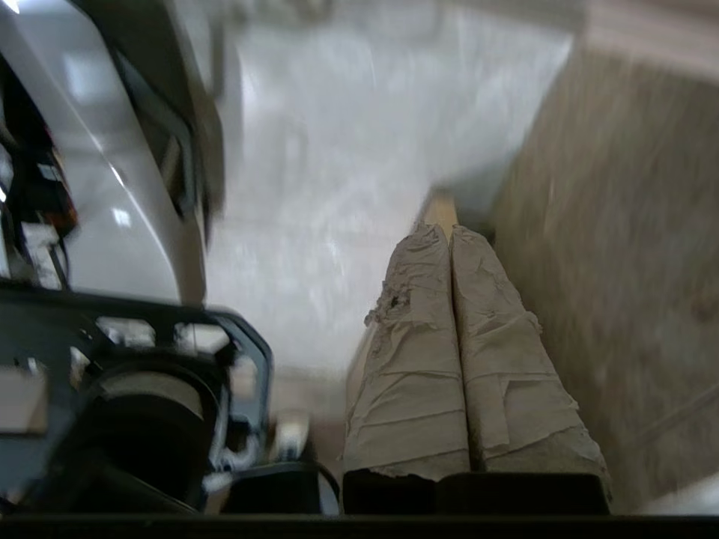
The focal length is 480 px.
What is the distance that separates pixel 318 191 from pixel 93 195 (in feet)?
0.849

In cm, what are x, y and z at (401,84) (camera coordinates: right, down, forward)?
(4.5, -19.4, 50.3)

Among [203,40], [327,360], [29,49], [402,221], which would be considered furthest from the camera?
[327,360]

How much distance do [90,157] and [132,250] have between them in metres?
0.104

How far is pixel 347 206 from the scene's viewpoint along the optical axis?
0.626 metres

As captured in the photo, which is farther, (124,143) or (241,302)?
(241,302)

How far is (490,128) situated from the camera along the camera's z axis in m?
0.548

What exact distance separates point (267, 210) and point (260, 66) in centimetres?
18.9

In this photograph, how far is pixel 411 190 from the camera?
0.612 meters

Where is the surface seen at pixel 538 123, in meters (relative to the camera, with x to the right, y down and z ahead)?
(0.205, -0.168, 0.535)

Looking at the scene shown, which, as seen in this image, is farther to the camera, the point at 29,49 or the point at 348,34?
the point at 348,34

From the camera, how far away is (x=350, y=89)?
1.660 ft

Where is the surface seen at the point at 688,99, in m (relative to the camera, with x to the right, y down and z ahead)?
(0.234, -0.121, 0.320)

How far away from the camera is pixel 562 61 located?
0.490 m

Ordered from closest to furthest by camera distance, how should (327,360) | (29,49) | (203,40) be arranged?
(29,49) → (203,40) → (327,360)

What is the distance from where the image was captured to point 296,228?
0.651 meters

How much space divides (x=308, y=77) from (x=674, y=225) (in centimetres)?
36.3

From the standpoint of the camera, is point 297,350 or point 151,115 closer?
point 151,115

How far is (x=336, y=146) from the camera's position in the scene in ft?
1.825

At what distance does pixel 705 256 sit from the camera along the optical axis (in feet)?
0.960

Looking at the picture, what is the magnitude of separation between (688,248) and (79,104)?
1.399 ft

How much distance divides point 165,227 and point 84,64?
5.79 inches

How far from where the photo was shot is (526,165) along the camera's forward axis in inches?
22.20
